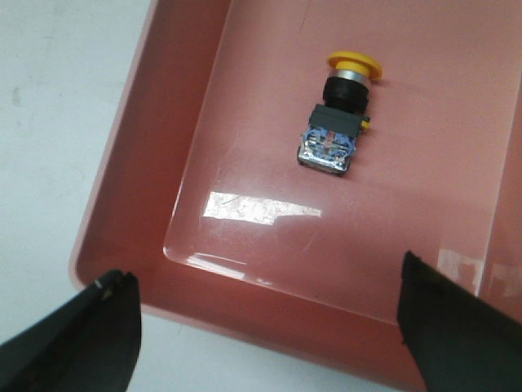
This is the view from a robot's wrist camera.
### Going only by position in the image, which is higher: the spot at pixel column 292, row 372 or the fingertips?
the fingertips

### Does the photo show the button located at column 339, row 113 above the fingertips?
yes

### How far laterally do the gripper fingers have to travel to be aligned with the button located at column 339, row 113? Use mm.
50mm right

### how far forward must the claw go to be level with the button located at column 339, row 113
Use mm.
172mm

